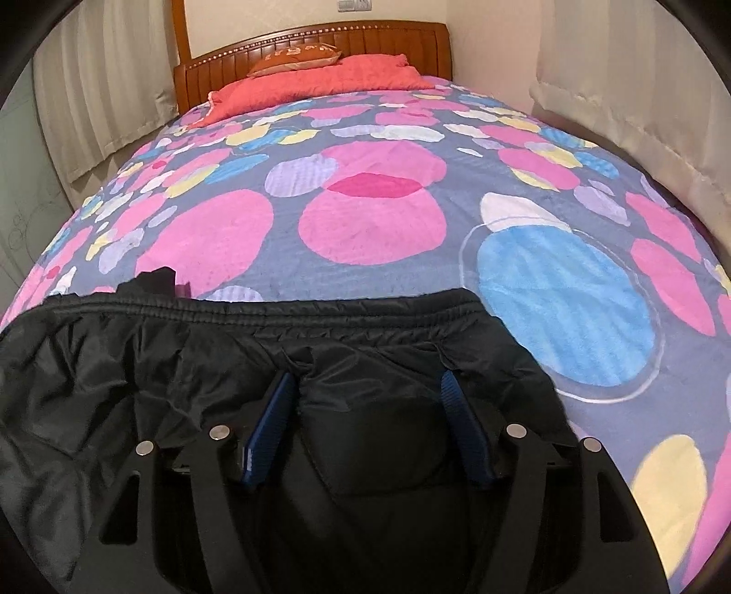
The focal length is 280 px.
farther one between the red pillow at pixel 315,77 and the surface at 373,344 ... red pillow at pixel 315,77
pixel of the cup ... Not in the image.
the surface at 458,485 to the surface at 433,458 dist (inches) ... 0.6
